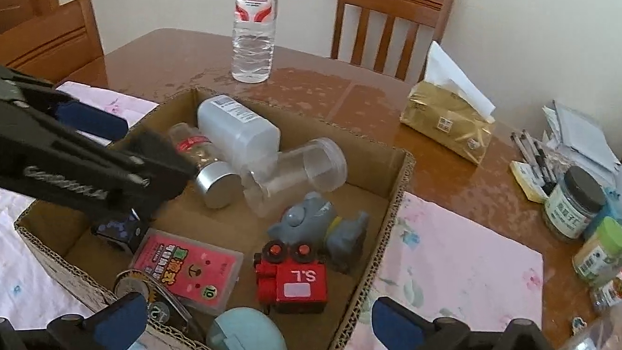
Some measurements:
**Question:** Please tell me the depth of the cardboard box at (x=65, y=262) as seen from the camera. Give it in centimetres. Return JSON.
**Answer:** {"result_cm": 20.6}

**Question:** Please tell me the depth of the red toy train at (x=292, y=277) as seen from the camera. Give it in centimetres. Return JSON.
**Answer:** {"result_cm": 24.3}

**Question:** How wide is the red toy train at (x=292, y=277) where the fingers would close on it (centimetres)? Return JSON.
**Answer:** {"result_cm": 5.0}

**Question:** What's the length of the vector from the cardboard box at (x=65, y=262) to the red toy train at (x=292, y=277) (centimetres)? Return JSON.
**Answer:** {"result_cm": 15.7}

